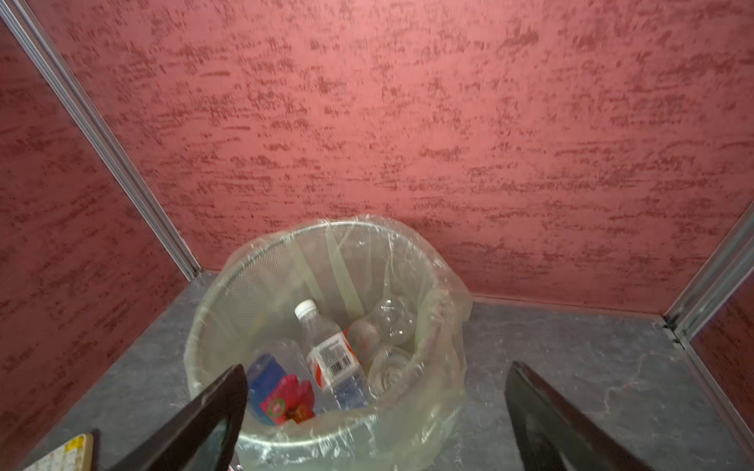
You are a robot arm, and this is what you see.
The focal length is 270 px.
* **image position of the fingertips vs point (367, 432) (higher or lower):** higher
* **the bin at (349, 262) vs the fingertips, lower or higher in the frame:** higher
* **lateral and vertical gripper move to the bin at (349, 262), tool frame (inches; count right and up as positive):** [-1.2, -5.6]
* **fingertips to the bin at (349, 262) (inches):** 12.7
